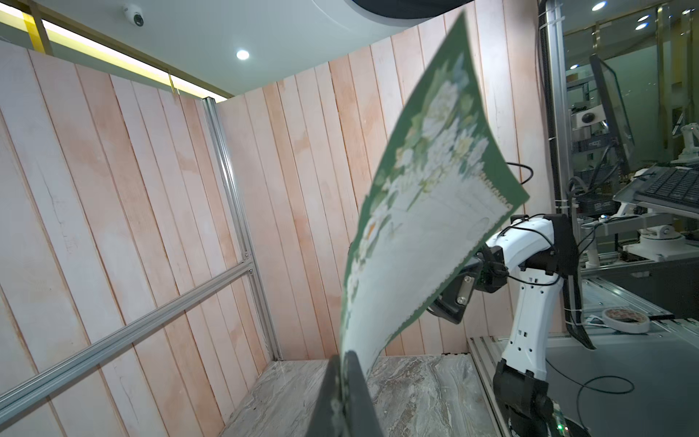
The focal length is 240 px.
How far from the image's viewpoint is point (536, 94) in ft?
2.070

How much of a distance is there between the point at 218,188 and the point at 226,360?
20.52 inches

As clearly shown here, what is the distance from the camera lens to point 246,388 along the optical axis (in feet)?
2.621

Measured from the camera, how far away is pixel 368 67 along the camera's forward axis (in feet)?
2.389

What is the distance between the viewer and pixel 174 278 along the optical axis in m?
0.652

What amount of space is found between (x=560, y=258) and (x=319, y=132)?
2.237 ft

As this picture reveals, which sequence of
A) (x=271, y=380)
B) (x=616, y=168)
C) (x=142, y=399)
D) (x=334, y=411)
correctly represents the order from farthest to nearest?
(x=271, y=380), (x=142, y=399), (x=616, y=168), (x=334, y=411)

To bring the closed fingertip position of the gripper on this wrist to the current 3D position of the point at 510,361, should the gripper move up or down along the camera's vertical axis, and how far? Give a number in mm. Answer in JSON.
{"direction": "down", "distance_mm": 208}

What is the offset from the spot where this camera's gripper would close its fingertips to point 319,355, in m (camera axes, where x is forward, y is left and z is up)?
(0.824, 0.088, -0.413)

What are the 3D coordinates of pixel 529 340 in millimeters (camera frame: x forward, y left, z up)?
(476, -364, -212)

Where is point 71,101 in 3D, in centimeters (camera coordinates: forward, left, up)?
(51.3, 57.0, 24.2)

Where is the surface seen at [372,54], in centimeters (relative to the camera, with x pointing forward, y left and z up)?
(71.8, -8.6, 46.5)

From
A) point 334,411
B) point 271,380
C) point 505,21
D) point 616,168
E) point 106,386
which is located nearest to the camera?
point 334,411

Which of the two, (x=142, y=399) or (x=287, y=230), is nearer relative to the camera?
(x=142, y=399)

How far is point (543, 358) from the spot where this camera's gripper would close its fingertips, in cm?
57.4

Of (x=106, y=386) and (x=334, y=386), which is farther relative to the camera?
(x=106, y=386)

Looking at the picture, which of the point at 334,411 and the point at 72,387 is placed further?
the point at 72,387

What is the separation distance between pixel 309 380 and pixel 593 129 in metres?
0.992

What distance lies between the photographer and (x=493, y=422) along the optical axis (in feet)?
1.736

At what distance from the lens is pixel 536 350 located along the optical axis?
46.7 centimetres

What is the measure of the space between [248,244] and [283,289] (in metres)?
0.203

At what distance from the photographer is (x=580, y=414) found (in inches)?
19.88

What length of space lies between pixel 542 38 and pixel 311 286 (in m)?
0.919

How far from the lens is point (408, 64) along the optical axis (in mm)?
700

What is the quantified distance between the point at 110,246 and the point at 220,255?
0.296 meters

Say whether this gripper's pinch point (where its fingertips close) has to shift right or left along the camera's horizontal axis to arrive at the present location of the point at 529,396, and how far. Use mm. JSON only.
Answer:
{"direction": "right", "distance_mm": 341}

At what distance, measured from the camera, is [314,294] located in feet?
2.909
